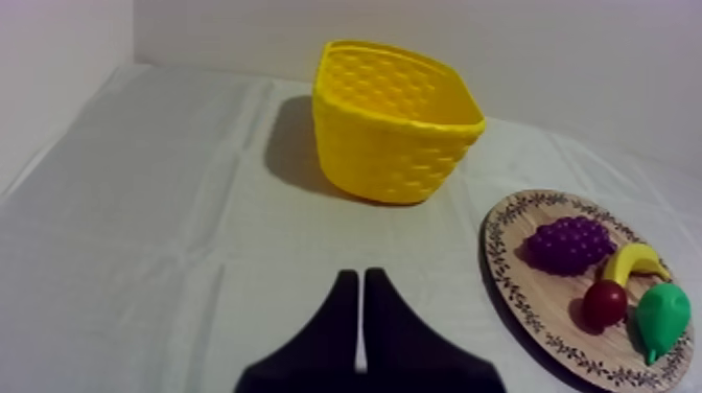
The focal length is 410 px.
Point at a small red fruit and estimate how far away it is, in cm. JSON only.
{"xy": [605, 295], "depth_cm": 34.6}
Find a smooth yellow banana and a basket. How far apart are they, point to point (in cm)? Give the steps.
Smooth yellow banana: pixel (637, 259), depth ≈ 41.7 cm
Basket: pixel (396, 121), depth ≈ 37.4 cm
Offset across the image ≈ 35.7 cm
Depth offset = 41.7 - 37.4 = 4.3 cm
Total distance = √(offset across the image² + depth offset²) = √(35.7² + 4.3²) = 36.0 cm
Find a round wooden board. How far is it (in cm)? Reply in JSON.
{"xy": [598, 353], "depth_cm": 33.0}
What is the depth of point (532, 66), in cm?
66.1
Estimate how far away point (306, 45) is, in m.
0.636
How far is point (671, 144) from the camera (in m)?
0.760
